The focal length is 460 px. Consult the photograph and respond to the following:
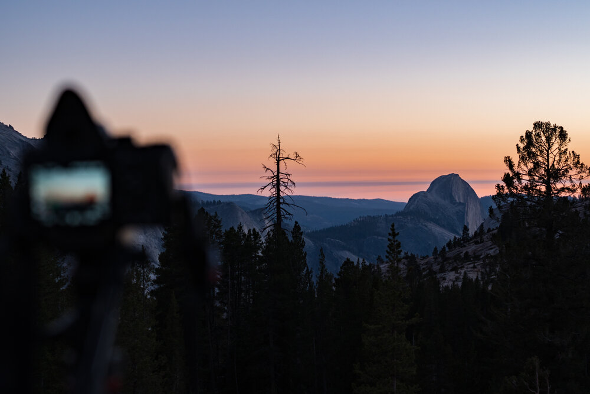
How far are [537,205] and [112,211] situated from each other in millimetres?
26601

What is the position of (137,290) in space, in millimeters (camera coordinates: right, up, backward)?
(-9851, -5877, -29047)

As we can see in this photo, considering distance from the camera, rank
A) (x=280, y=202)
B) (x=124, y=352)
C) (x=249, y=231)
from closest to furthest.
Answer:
(x=124, y=352) → (x=280, y=202) → (x=249, y=231)

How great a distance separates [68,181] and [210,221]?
132ft

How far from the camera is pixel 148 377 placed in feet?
86.0

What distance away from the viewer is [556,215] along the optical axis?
23.6 meters

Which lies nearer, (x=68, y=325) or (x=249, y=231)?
(x=68, y=325)

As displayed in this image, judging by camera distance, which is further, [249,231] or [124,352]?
[249,231]

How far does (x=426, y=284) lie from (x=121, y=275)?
269ft

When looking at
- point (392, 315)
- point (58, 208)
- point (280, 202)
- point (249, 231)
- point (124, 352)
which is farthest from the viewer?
point (249, 231)

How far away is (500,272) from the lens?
29.5m

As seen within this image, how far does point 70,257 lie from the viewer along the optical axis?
1566 millimetres

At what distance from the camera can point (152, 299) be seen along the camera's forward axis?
108 ft

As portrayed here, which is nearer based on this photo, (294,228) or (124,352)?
(124,352)

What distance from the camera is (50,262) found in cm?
2744

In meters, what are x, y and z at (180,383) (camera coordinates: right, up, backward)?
(-7.85, -12.75, -31.70)

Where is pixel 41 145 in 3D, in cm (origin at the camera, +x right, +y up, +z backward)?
(-81, 17, -148)

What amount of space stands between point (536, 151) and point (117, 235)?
2728 cm

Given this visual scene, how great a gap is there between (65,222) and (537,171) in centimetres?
2713

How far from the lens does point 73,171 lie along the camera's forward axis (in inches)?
57.9

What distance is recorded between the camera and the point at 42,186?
146 cm

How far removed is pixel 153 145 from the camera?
4.87ft

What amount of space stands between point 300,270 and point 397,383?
19544 millimetres
